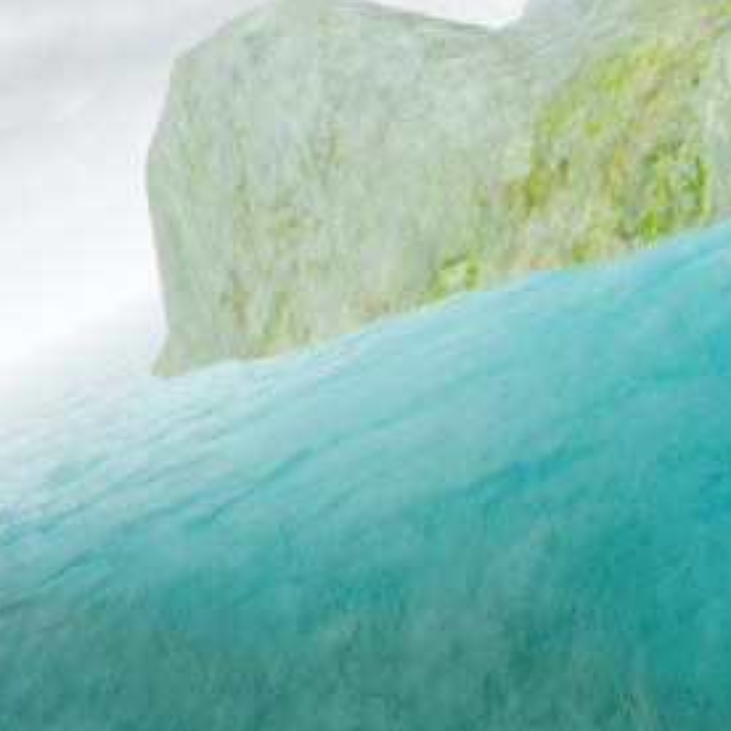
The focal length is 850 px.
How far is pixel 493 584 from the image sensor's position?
46.8ft

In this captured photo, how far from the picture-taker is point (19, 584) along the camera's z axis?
102 feet

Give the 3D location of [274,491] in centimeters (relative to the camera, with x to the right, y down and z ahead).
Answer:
(-199, 294, 1920)

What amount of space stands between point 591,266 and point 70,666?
18984mm

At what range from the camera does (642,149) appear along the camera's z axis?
49.0ft

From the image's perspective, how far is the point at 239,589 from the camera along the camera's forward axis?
1846 cm

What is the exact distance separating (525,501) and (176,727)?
32.0 ft

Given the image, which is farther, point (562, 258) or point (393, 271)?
point (393, 271)

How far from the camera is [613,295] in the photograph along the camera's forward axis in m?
14.5

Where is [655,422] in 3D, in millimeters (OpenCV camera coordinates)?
(4471, 904, 12638)

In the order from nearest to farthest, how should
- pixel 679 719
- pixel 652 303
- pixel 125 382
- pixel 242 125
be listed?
pixel 679 719
pixel 652 303
pixel 242 125
pixel 125 382

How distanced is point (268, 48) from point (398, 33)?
4306mm

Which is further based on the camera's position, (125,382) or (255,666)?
(125,382)

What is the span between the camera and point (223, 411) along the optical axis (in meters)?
27.3

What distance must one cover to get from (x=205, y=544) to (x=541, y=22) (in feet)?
75.2

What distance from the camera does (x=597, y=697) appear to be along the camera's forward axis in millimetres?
11179

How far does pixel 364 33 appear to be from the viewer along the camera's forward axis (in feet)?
77.1

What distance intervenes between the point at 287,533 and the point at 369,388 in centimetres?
364

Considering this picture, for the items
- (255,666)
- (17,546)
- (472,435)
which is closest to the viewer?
(472,435)

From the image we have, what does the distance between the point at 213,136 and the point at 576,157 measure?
13219 mm

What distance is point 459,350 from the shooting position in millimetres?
17494

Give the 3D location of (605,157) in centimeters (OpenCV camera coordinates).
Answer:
(440, -364, 1574)

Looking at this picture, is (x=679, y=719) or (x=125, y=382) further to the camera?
(x=125, y=382)
